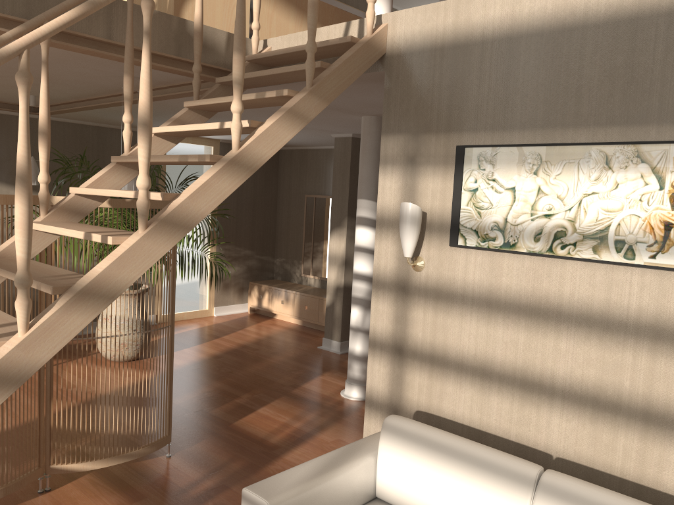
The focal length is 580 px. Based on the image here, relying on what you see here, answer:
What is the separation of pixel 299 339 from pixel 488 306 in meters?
4.45

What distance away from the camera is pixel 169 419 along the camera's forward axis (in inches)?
146

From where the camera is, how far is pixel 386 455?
8.46ft

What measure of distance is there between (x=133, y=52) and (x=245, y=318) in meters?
5.16

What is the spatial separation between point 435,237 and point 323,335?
4.53 meters

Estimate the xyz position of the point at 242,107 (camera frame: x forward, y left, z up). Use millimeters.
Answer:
(2455, 397, 610)

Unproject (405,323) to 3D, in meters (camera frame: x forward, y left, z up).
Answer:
(3.08, -0.36, -0.38)

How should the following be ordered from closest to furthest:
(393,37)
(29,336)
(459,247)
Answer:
(29,336)
(459,247)
(393,37)

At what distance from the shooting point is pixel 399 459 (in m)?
2.53

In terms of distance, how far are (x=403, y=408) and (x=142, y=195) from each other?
1.76m

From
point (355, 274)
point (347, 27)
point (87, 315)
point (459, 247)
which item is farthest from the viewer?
point (355, 274)

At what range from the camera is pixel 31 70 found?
13.2 ft

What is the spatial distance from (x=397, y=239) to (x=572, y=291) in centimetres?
95

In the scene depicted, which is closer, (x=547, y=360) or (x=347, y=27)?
(x=547, y=360)

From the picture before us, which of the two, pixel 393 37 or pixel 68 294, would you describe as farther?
pixel 393 37

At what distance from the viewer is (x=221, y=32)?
3.59 m

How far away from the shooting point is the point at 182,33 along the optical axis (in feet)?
11.1

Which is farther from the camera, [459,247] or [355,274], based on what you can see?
[355,274]

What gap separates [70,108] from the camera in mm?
5440

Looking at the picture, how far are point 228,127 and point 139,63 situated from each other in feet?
3.17

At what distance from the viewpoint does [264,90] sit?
3.90 metres

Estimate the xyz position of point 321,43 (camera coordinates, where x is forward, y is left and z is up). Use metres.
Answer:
(3.13, 0.08, 1.12)

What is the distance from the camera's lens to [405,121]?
9.96 ft
